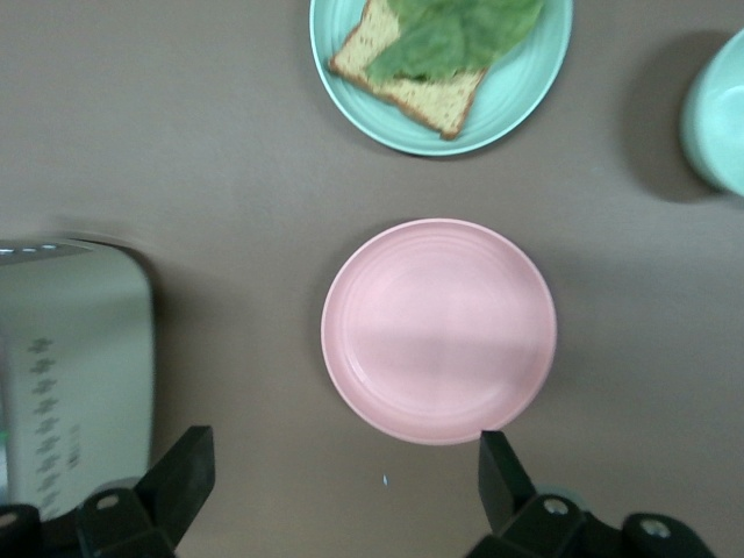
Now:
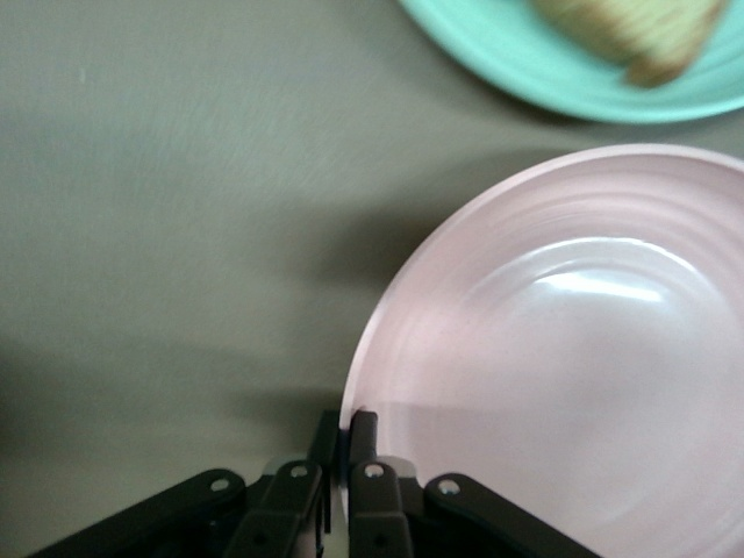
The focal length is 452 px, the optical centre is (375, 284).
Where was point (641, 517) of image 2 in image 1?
[476, 331]
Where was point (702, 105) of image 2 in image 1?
[470, 146]
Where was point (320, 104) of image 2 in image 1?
[318, 156]
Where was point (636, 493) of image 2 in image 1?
[473, 320]
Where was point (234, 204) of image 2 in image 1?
[285, 200]
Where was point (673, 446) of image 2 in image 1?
[487, 296]
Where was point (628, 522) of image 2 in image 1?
[471, 334]
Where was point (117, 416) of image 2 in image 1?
[237, 301]
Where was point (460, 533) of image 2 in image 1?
on the gripper
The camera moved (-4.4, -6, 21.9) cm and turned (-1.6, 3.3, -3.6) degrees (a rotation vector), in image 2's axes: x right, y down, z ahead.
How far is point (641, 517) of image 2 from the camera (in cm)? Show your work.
Same point in image 1: (476, 331)
Lens distortion: small
Without the rotation = (476, 331) rotated by (1.6, -3.3, 3.6) degrees = (446, 323)
Shift in x = 446 - 641 = -195 px
Pixels from centre = 446 - 375 = 71 px
Depth = (focal length · move right - pixels from centre · move ahead) / shift = (452 · (-4.4) - 71 · 21.9) / (-195) = (-1988.8 - 1554.9) / (-195) = -3543.7 / (-195) = 18.2 cm
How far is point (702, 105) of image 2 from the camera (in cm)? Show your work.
Same point in image 1: (470, 146)
Lens distortion: small
Without the rotation = (470, 146) rotated by (1.6, -3.3, 3.6) degrees = (453, 139)
Shift in x = 453 - 702 = -249 px
Pixels from centre = 453 - 375 = 78 px
Depth = (focal length · move right - pixels from centre · move ahead) / shift = (452 · (-4.4) - 78 · 21.9) / (-249) = (-1988.8 - 1708.2) / (-249) = -3697 / (-249) = 14.8 cm
